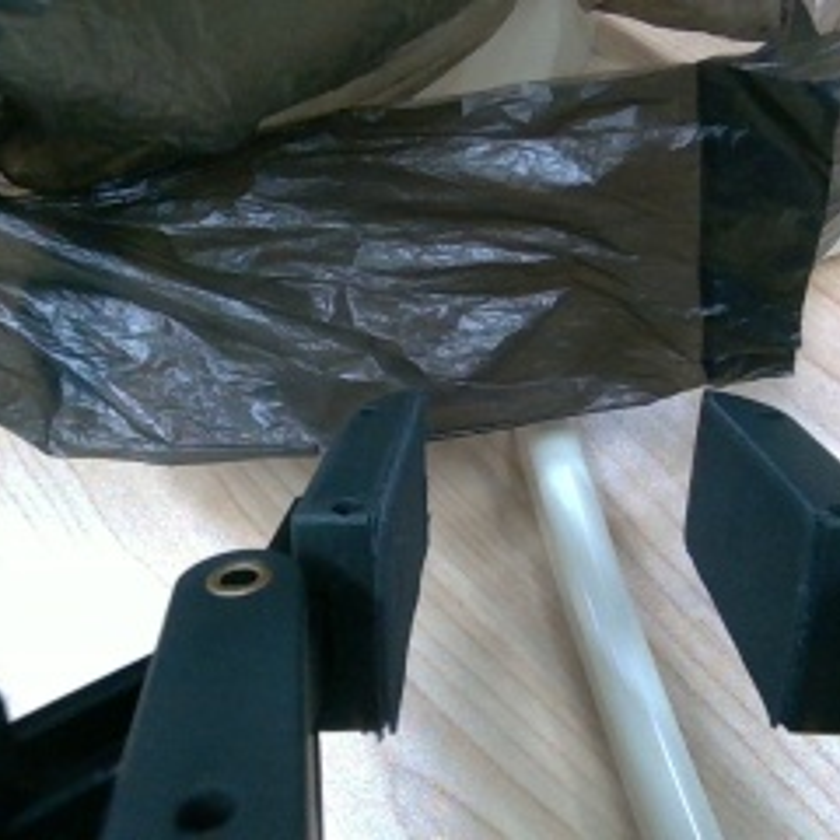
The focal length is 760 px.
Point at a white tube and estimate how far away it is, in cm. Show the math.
Location: (659, 775)
Endpoints: (577, 648), (640, 625)
Apparent span = √((640 - 577)² + (648 - 625)²) = 67 px
Real span ≈ 1.1 cm
Depth = focal length · real span / apparent span = 760 · 1.1 / 67 = 12.5 cm
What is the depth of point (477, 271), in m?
0.10
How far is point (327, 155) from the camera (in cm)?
10.2
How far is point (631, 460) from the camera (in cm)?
14.8
